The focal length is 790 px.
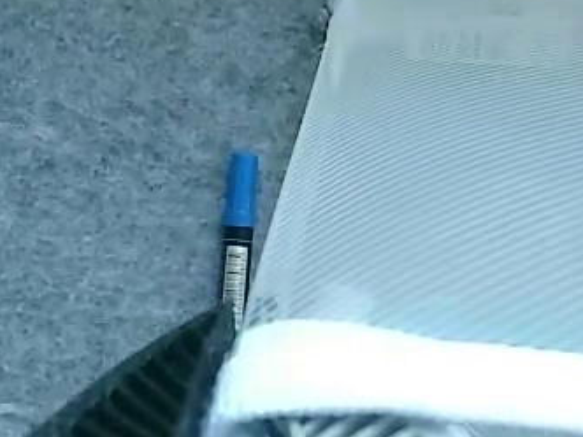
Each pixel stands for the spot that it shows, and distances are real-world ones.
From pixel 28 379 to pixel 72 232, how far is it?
53mm

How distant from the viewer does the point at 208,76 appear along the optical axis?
0.281 m

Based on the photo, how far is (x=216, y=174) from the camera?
11.00 inches

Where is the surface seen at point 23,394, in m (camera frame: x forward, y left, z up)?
(0.269, 0.092, -0.060)

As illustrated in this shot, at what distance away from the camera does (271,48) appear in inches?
11.14

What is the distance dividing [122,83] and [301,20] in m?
0.068

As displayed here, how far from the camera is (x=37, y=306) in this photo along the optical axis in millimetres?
272

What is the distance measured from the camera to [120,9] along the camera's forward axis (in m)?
0.281

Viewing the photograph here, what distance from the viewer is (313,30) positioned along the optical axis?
0.934 ft

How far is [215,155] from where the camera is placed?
0.280m

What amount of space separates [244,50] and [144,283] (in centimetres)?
9.0

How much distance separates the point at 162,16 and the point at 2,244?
0.098m

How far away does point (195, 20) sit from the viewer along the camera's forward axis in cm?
28.2

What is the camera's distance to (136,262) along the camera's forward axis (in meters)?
0.275

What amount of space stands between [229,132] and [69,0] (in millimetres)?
74

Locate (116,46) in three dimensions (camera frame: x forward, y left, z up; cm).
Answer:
(28.0, 6.2, 6.1)

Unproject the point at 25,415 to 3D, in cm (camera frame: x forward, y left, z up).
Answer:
(26.9, 9.1, -6.7)

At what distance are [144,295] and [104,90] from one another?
7.4cm
